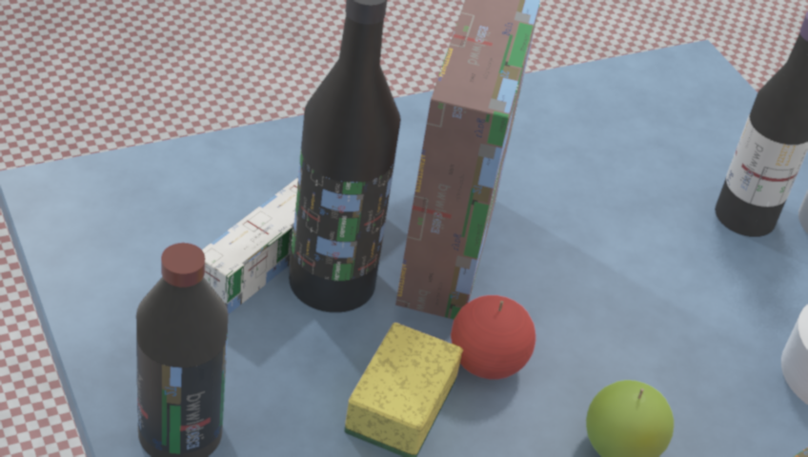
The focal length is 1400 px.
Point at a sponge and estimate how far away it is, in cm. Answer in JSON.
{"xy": [402, 390], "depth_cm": 108.8}
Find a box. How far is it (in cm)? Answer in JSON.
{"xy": [464, 153], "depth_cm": 108.0}
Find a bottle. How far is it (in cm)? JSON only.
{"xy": [345, 170], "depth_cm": 108.3}
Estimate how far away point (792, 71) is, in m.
1.220
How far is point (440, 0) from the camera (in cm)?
272.0
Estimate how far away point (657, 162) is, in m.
1.393
